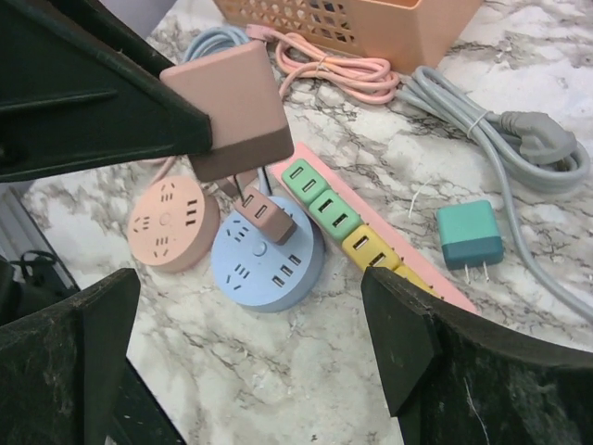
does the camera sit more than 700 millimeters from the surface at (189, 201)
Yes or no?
no
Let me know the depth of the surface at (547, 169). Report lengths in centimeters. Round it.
31
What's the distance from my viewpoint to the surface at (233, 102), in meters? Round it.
0.14
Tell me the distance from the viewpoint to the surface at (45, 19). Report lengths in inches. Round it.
5
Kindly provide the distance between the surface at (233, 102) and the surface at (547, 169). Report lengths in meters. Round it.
0.26
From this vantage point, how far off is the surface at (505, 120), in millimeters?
322
